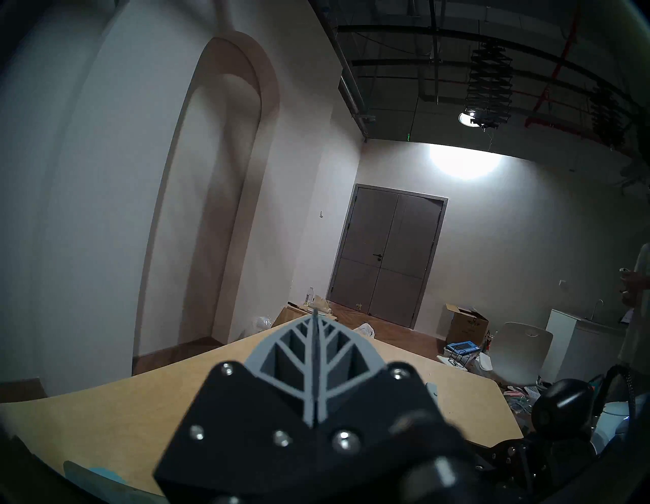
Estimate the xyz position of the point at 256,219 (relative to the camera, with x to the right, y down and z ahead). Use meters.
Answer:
(-0.490, -0.237, 1.915)

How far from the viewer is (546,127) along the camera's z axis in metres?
3.482

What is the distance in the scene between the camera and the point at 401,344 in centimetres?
302.2

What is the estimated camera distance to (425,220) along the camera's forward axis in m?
3.844

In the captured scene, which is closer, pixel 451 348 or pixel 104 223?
pixel 104 223

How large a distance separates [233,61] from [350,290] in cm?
353.6

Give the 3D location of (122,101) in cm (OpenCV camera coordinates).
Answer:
(-85.6, -64.8, 89.8)

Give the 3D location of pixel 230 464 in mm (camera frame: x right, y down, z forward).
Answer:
(-21, 52, 51)

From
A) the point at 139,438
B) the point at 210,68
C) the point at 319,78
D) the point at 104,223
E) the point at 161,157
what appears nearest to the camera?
the point at 139,438

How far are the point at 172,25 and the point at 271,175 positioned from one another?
118.7cm

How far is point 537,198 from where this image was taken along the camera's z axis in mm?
3216

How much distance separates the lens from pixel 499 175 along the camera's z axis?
346.7 cm

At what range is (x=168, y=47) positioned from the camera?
98.4cm

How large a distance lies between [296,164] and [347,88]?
1796 millimetres

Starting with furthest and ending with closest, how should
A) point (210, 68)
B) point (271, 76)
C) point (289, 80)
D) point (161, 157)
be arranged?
point (289, 80) → point (271, 76) → point (210, 68) → point (161, 157)

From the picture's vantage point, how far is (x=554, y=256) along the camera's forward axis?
10.046 ft

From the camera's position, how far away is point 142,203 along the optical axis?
111.9 cm

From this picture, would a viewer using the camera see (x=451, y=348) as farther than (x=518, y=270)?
No

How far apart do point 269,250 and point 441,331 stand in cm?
301.0

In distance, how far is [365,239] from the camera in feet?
13.790

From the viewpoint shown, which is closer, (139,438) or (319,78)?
(139,438)

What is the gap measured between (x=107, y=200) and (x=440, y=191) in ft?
13.492

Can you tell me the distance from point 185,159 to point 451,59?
13.276 ft
